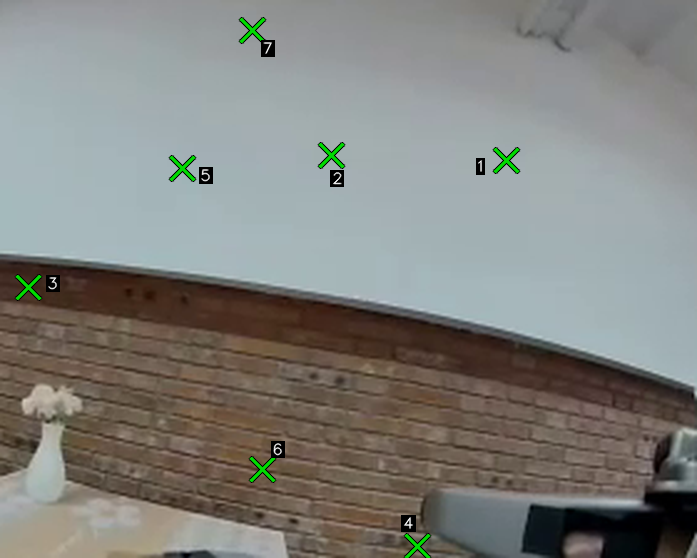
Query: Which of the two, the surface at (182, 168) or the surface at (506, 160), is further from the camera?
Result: surface at (506, 160)
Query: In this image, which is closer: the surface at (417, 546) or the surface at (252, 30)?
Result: surface at (417, 546)
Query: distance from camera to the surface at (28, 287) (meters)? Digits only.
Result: 1.007
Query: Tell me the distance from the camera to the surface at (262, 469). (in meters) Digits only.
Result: 1.056
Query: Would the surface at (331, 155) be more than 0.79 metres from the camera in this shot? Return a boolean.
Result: True
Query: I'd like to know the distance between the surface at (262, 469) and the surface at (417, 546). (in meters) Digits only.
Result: 0.592
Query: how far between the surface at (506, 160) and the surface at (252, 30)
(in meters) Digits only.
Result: 0.974
